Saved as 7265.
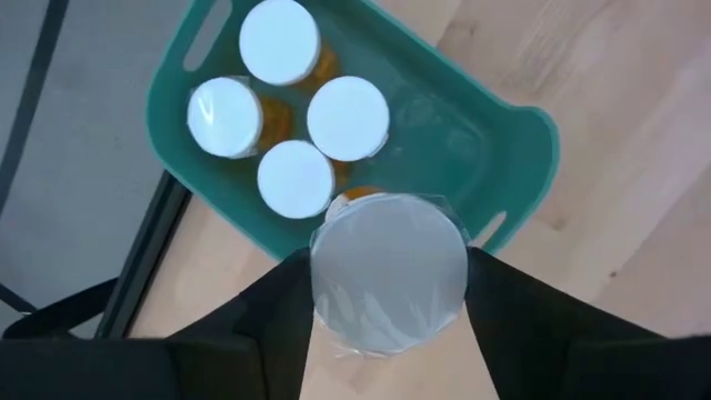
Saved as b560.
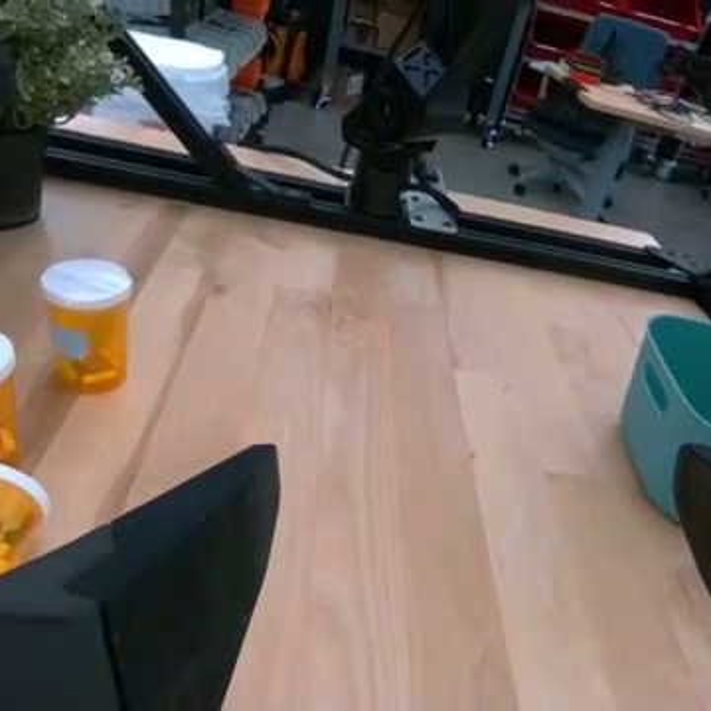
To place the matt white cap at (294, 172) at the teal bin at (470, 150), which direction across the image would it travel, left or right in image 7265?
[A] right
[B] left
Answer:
[A] right
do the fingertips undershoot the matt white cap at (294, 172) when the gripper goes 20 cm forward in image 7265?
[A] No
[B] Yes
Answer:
[A] No
